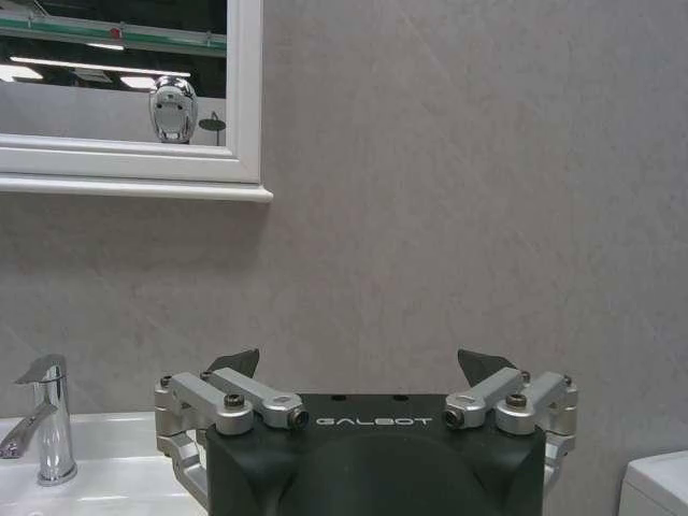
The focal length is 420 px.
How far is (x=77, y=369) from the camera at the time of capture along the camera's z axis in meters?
0.696

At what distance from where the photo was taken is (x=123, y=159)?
0.572 metres

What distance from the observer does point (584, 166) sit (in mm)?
822

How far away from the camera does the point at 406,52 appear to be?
0.738 metres

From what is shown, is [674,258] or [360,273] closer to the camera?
[360,273]

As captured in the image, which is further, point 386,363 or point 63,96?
point 386,363

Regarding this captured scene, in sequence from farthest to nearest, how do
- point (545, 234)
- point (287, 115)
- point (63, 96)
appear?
point (545, 234), point (287, 115), point (63, 96)

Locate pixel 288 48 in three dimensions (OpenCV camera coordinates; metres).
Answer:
(-0.084, -0.356, 0.703)

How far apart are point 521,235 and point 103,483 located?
83.6cm

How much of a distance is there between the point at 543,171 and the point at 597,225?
164 mm

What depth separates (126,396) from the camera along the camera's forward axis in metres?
0.716

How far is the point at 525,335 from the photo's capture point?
0.840m

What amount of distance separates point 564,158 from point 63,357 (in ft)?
3.085

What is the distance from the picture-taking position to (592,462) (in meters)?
0.901

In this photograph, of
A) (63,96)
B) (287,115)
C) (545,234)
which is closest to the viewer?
(63,96)

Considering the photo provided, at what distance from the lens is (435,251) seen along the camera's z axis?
78.8 cm

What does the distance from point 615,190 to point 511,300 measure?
0.310 metres

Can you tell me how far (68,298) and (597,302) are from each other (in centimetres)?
99.1

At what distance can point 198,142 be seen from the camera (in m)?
0.634

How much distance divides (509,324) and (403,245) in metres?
0.272

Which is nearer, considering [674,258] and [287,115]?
[287,115]

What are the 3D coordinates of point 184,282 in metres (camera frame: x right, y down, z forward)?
(-0.261, 0.036, 0.712)

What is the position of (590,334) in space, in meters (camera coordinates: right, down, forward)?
(0.524, 0.154, 0.866)
